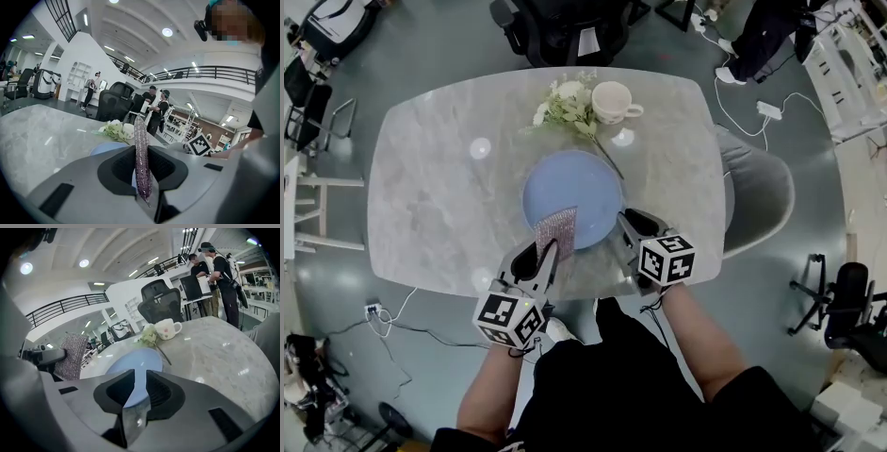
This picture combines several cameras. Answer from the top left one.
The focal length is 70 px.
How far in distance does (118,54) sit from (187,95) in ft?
18.62

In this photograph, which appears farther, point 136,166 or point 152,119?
point 152,119

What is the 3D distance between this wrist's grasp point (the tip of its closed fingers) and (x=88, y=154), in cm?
27.5

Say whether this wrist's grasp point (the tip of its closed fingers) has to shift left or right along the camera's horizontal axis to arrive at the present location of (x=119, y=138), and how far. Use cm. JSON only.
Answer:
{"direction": "left", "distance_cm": 14.3}

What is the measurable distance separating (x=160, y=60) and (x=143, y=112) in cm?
431.1

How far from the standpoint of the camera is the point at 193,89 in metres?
1.98

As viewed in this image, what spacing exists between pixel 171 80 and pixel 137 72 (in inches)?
125.44

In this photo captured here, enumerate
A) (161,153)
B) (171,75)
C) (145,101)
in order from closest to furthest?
1. (161,153)
2. (145,101)
3. (171,75)

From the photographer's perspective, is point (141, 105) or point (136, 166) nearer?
point (136, 166)

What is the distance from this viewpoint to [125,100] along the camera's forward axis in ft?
2.74

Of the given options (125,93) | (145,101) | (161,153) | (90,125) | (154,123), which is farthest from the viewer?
(145,101)

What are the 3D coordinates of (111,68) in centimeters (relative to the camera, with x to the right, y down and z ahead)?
(-154.6, -231.2, 284.4)

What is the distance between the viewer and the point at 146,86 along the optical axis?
4.60m

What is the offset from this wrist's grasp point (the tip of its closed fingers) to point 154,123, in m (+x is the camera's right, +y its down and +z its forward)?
(0.335, 0.225, 1.566)

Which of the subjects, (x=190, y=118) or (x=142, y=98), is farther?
(x=190, y=118)

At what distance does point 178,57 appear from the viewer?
9.621ft

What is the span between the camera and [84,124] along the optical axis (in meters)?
0.37

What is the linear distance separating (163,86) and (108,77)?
2874 millimetres

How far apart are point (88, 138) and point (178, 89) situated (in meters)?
3.26

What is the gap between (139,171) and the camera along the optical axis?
3.07 inches

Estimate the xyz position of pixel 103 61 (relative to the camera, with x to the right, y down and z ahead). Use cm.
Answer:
(-184.6, -256.0, 249.8)

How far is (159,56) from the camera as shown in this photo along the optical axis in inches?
151.35

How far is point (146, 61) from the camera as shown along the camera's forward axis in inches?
192.62

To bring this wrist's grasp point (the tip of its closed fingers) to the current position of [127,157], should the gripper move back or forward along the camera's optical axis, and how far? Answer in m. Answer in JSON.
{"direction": "back", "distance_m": 0.036}

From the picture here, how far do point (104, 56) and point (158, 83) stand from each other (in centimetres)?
322.7

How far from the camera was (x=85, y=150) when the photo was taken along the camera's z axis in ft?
0.69

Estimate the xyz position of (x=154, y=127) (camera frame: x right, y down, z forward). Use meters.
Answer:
(0.339, 0.390, 1.706)
